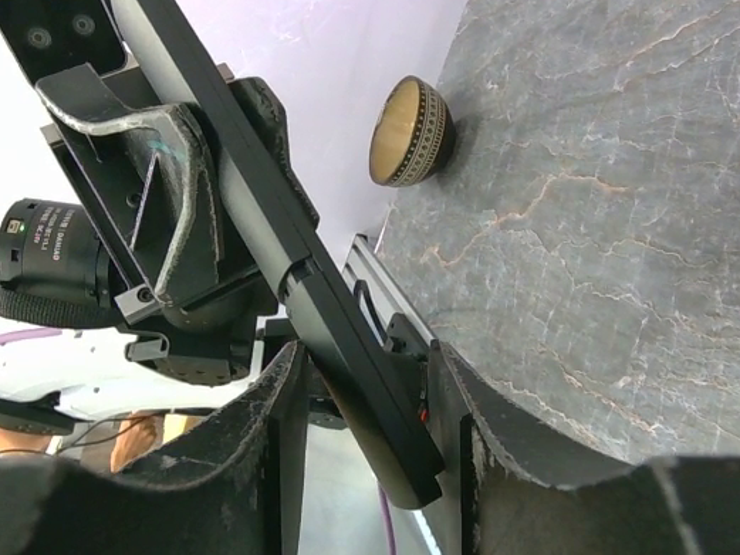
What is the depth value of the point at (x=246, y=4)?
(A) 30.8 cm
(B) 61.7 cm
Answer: B
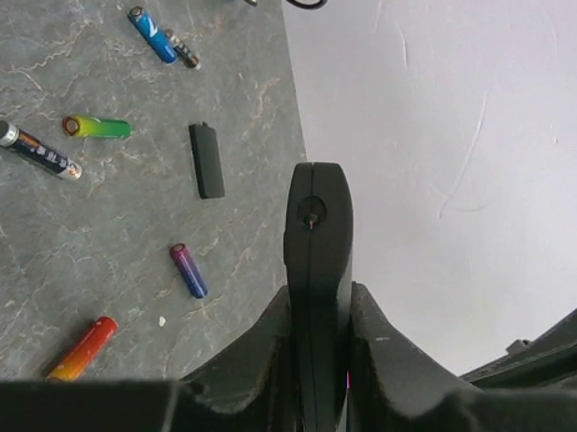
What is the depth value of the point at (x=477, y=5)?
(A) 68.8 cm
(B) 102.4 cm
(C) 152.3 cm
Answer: A
